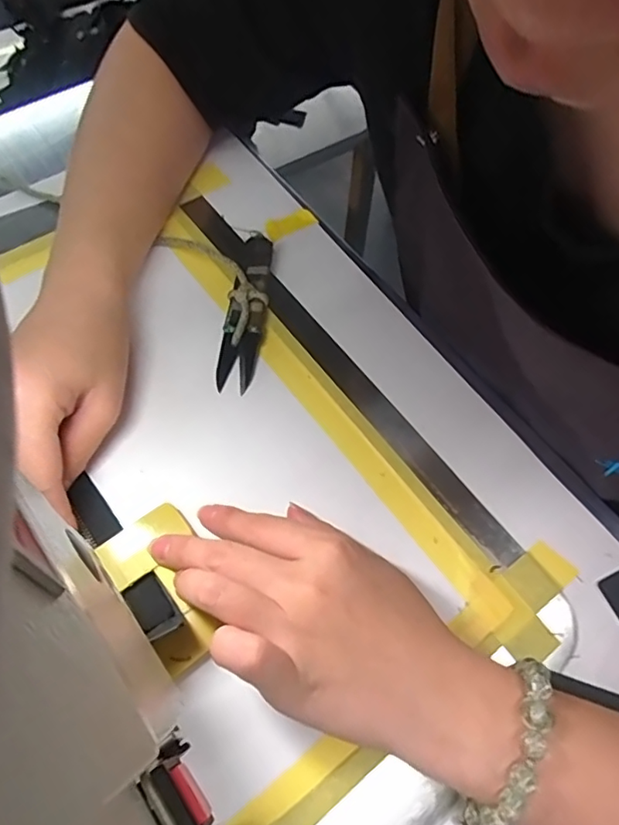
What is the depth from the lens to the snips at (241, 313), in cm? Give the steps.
Opposite edges: (266, 237), (240, 393)
Actual size across the line of sight ≈ 9.6 cm
Apparent size = sqrt((266 - 240)^2 + (393 - 237)^2) = 158 px
Focal length ≈ 550 px
Depth = focal length * actual size / apparent size = 550 * 9.6 / 158 = 33.4 cm
